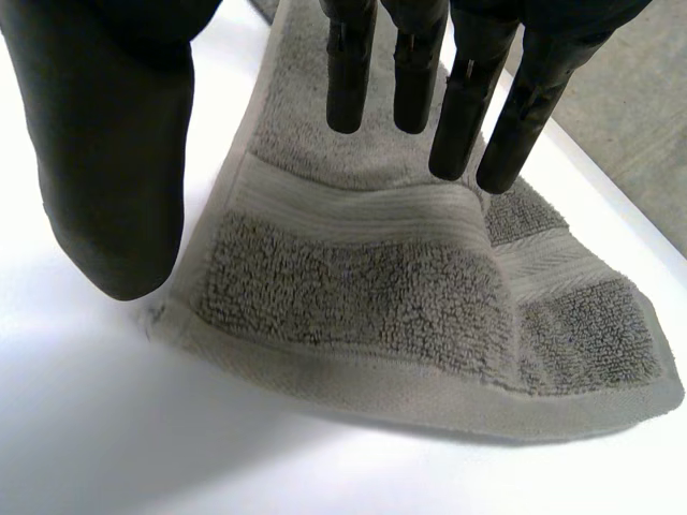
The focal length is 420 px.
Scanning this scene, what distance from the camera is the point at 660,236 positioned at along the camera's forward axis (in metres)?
0.614

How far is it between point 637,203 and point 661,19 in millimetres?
270

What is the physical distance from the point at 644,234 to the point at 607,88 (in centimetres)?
25.8

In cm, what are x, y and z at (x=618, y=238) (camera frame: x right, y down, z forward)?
(35.0, -1.9, 52.6)

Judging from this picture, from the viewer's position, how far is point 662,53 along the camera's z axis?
2.036 feet

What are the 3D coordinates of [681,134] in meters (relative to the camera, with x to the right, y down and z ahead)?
(0.494, -0.173, 0.606)

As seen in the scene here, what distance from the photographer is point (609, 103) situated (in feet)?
2.211

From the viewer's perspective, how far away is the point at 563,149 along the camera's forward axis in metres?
0.659

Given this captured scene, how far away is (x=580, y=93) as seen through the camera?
707 mm

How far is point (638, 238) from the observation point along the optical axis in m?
0.558

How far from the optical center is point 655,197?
63.0cm

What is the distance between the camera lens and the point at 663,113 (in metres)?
0.621

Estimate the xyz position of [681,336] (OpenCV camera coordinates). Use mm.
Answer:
(349, 84, 429)

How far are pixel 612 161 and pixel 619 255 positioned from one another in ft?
0.829

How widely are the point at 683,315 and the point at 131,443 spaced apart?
21.80 inches

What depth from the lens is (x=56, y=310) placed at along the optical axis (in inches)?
6.44
